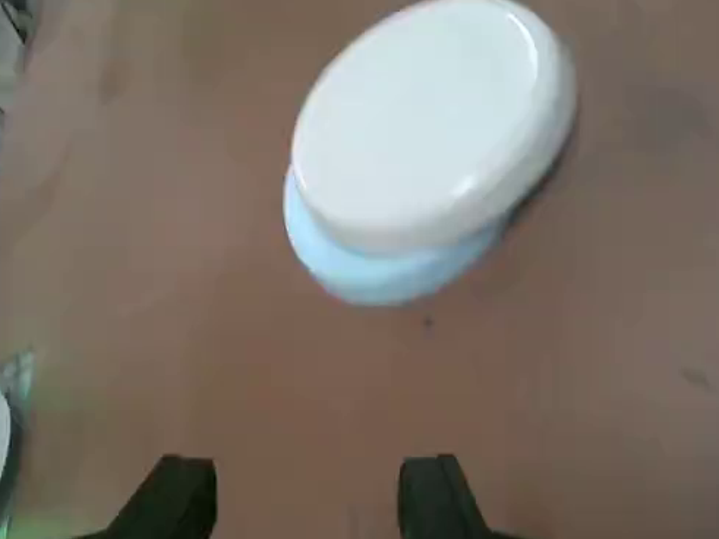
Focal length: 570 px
### Which is closer to where the photo was taken from, the spot at pixel (636, 353) or the spot at pixel (277, 235)?
spot at pixel (636, 353)

### Give me the depth of the spot at pixel (645, 303). Measure in centimetres. Digits only.
25.8

### In terms of depth, which comes first from the camera: the spot at pixel (336, 469) or the spot at pixel (103, 444)?
spot at pixel (336, 469)

